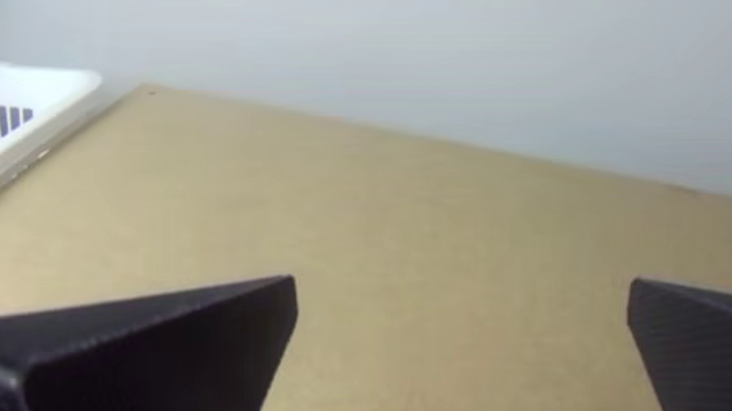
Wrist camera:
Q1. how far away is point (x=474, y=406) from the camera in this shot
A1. about 0.258 metres

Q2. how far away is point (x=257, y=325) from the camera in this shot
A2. about 0.097 metres

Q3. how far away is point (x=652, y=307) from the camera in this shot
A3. about 0.093 metres

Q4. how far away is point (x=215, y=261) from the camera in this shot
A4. about 0.328 metres

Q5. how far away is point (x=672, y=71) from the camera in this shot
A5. about 0.619 metres

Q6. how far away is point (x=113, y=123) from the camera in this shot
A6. about 0.463 metres

